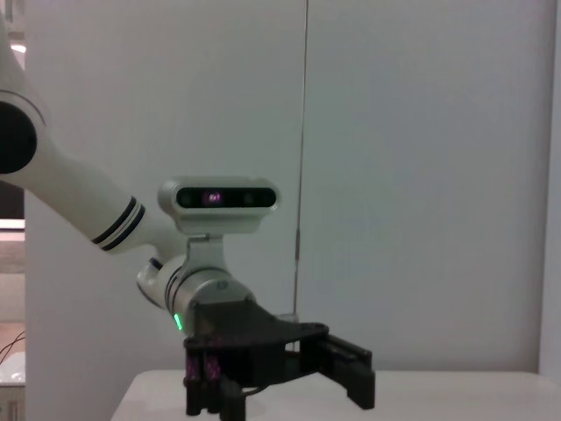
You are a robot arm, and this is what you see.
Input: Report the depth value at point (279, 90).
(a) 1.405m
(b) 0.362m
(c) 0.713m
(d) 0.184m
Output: c
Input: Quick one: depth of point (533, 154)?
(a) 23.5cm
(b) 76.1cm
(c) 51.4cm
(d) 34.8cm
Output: b
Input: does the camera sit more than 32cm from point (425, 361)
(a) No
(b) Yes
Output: b
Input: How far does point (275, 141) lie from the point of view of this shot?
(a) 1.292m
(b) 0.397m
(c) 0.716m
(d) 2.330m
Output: c
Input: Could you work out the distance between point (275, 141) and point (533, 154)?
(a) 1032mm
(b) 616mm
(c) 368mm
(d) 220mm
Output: c
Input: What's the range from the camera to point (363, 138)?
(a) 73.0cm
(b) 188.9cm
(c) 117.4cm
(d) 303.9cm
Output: a
